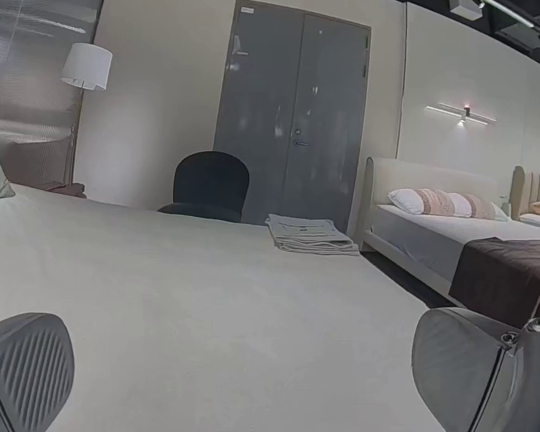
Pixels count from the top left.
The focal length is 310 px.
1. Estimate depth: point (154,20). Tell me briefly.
Point (154,20) is at a depth of 240.0 cm.
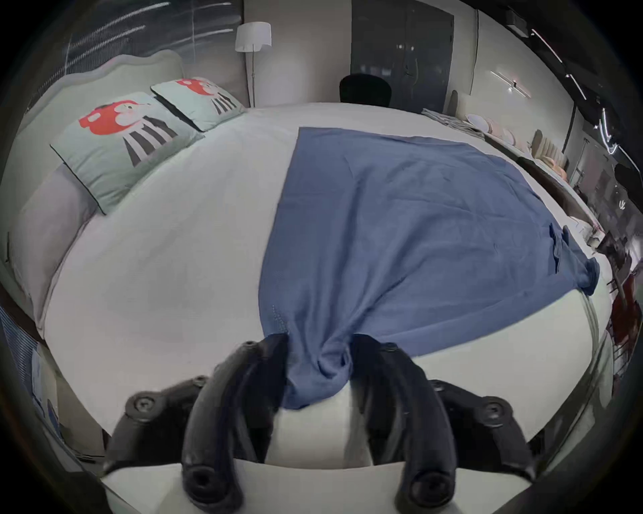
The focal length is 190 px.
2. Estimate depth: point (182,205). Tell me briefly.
Point (182,205) is at a depth of 21.2 cm.
